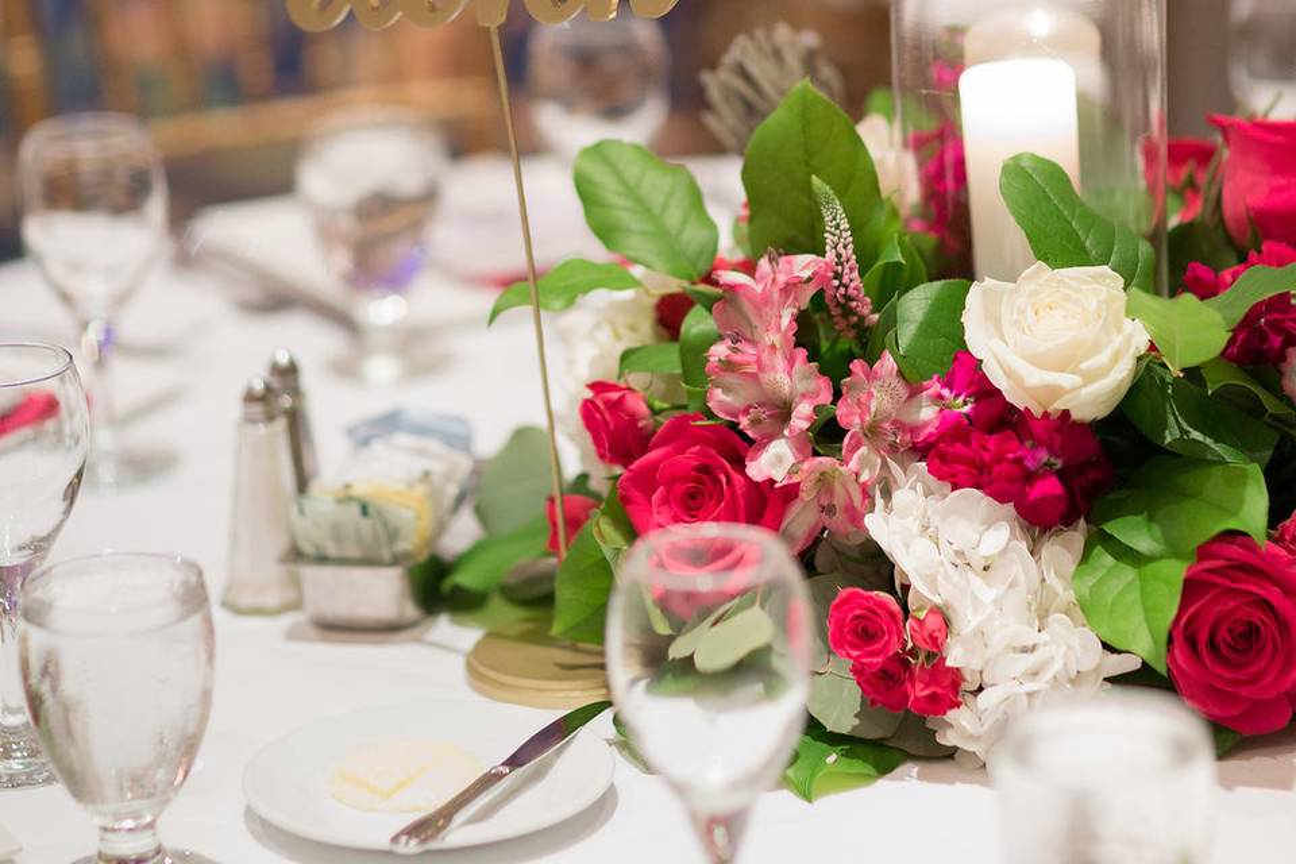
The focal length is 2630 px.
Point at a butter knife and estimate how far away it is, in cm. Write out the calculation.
Location: (492, 778)
Edge pixels: (392, 851), (610, 702)
Size in pixels = sqrt((610 - 392)**2 + (851 - 702)**2) = 264 px
Real size ~ 9.7 cm
Distance from the camera = focal length * real size / size in pixels = 2630 * 9.7 / 264 = 96.6 cm
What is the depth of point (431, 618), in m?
1.162
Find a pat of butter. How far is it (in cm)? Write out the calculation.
Location: (402, 776)
Edge pixels: (330, 783), (482, 768)
Size in pixels = sqrt((482 - 330)**2 + (783 - 768)**2) = 153 px
Real size ~ 5.7 cm
Distance from the camera = focal length * real size / size in pixels = 2630 * 5.7 / 153 = 98.0 cm
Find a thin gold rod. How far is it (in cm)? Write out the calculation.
Location: (531, 278)
Edge pixels: (498, 27), (563, 554)
Size in pixels = sqrt((563 - 498)**2 + (554 - 27)**2) = 531 px
Real size ~ 21.7 cm
Distance from the camera = focal length * real size / size in pixels = 2630 * 21.7 / 531 = 107.5 cm
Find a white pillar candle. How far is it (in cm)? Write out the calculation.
Location: (1005, 134)
Edge pixels: (988, 277), (1029, 58)
Size in pixels = sqrt((1029 - 988)**2 + (277 - 58)**2) = 223 px
Real size ~ 8.9 cm
Distance from the camera = focal length * real size / size in pixels = 2630 * 8.9 / 223 = 105.0 cm
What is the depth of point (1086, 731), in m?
0.759
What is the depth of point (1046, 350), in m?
0.950
